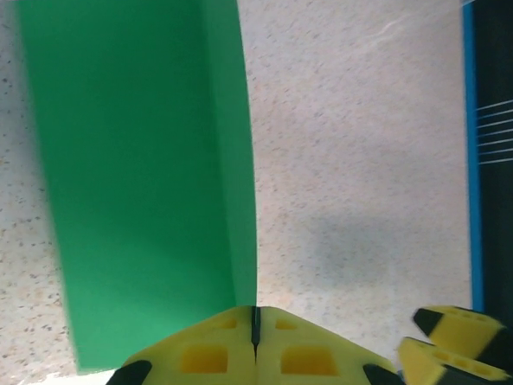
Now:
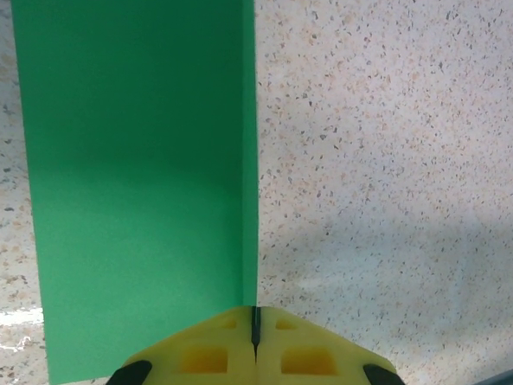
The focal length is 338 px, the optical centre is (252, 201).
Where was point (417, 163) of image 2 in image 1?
[314, 199]
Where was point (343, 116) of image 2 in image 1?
[261, 172]
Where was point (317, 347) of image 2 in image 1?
on the gripper
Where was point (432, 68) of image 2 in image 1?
[313, 143]
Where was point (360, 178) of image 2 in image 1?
[277, 209]
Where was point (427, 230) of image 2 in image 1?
[331, 244]
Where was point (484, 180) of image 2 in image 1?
[364, 210]
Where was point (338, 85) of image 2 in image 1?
[255, 154]
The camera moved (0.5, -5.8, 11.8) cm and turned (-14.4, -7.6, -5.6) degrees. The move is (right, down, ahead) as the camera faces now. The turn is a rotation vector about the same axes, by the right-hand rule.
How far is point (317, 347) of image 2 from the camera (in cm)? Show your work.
In image 1: it moves with the camera, so can't triangulate
Depth ≈ 6.9 cm
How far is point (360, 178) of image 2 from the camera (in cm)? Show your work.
In image 1: (277, 209)
Lens distortion: small
Without the rotation = (277, 209) rotated by (14.4, 7.6, 5.6) degrees = (328, 127)
Parallax in y = 127 − 178 = -51 px
Pixels from centre = 127 − 201 = -74 px
Depth = (focal length × move down − pixels from centre × move ahead) / parallax = (338 × (-5.8) − (-74) × 11.8) / (-51) = (-1960.4 − (-873.2)) / (-51) = -1087.2 / (-51) = 21.3 cm
